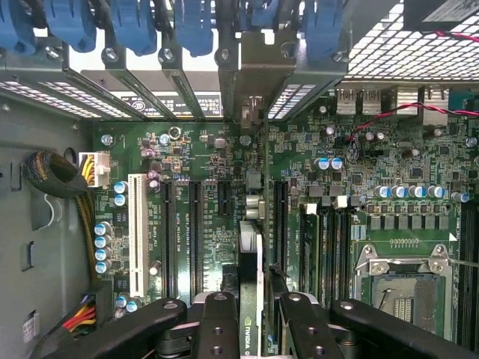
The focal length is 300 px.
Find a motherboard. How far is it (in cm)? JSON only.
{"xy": [358, 217], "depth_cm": 21.9}
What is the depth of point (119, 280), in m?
0.213
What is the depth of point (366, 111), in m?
0.202
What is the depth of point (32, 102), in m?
0.147
